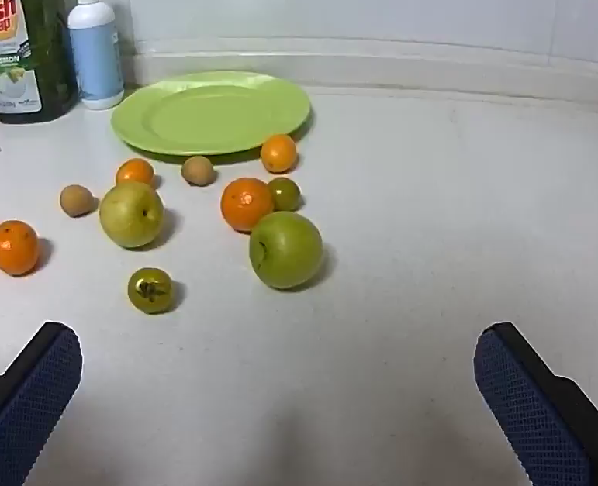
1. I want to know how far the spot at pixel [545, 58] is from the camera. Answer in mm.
The camera is 584 millimeters from the spot at pixel [545, 58].
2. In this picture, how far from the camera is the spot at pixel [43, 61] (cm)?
Roughly 48.3 centimeters from the viewpoint.
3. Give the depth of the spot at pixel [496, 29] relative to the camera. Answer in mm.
That's 563 millimeters.
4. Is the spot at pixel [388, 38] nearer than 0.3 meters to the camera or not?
No
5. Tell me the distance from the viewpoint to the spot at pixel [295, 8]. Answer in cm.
I'd say 55.7 centimeters.
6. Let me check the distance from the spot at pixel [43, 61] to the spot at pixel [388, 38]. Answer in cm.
~44.0 centimeters
